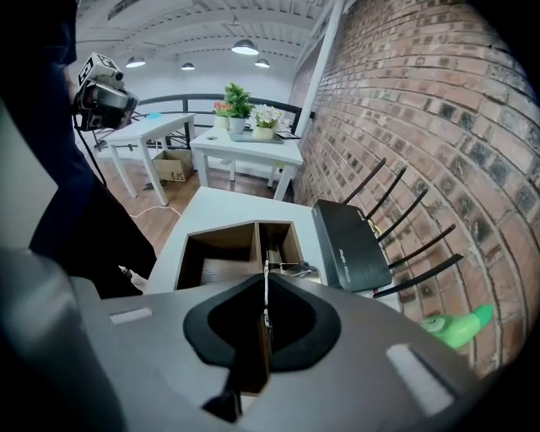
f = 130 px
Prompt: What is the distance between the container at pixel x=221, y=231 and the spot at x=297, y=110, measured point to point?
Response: They're about 1.508 m apart.

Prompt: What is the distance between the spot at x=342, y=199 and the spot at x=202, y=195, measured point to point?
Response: They're about 0.621 m apart.

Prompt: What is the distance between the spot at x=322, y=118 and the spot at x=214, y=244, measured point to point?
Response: They're about 1.301 m apart.

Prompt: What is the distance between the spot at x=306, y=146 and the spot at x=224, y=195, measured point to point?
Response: They're about 1.292 m apart.

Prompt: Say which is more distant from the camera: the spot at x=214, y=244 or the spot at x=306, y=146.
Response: Probably the spot at x=306, y=146.

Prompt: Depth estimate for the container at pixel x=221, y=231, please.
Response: The container at pixel x=221, y=231 sits about 0.176 m away.

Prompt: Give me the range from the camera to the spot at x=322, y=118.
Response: That's 0.947 m.

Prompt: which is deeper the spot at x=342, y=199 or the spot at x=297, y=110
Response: the spot at x=297, y=110

